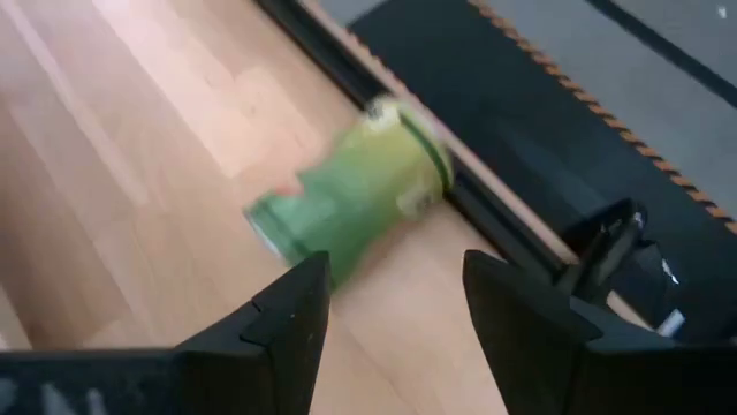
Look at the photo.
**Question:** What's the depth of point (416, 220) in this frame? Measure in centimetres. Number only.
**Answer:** 22.2

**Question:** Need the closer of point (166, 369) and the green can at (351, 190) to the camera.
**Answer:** point (166, 369)

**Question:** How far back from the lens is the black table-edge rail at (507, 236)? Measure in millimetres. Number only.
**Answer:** 214

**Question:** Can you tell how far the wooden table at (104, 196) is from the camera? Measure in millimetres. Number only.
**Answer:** 237

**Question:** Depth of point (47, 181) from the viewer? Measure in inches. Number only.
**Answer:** 9.5

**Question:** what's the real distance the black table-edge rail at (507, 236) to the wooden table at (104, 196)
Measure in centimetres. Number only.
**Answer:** 25.1

